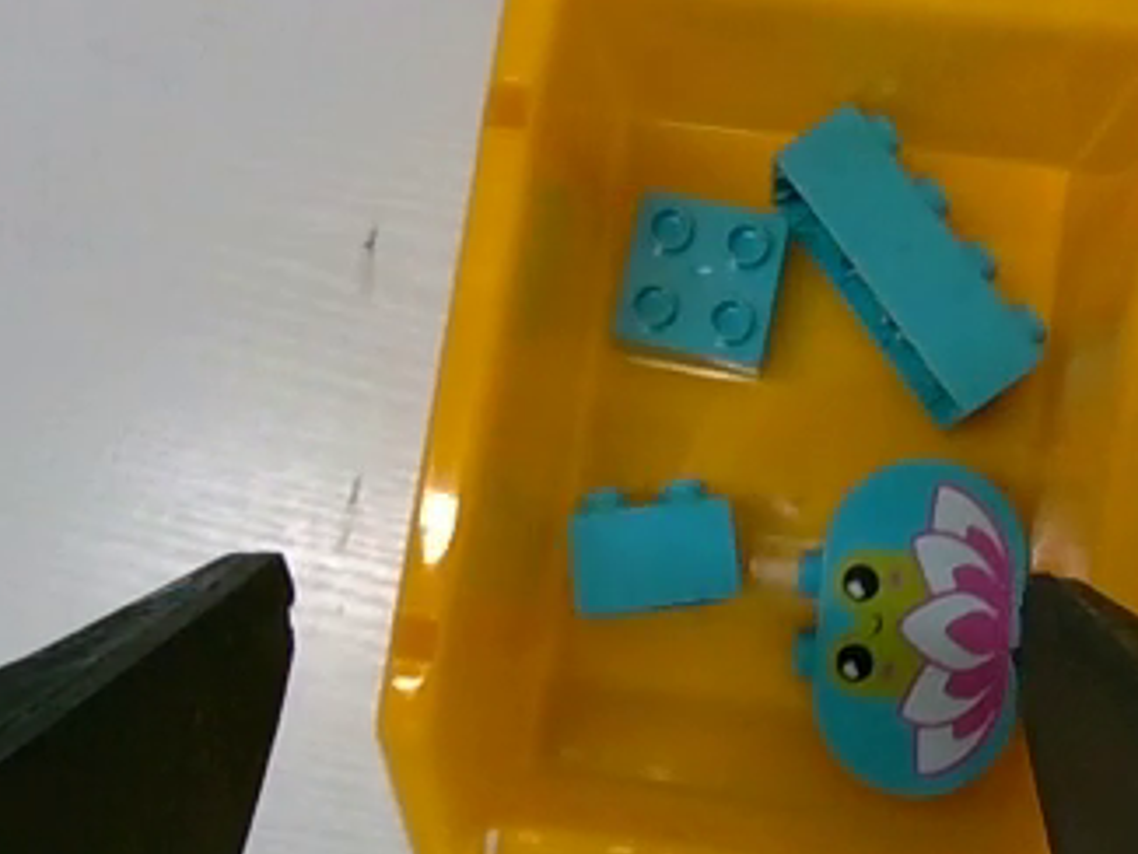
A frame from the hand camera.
Looking at the image, the long tilted brick at (912, 267) is positioned relative to the small brick at (649, 547) in this vertical direction: up.
To place the small brick at (649, 547) at the long tilted brick at (912, 267), the robot would have to move it horizontally to the right in the image.
Vertical direction in the photo, the square four-stud brick at (705, 278) to the small brick at (649, 547): down.
The long tilted brick at (912, 267) is placed, relative to the square four-stud brick at (705, 278), to the right in this shot.
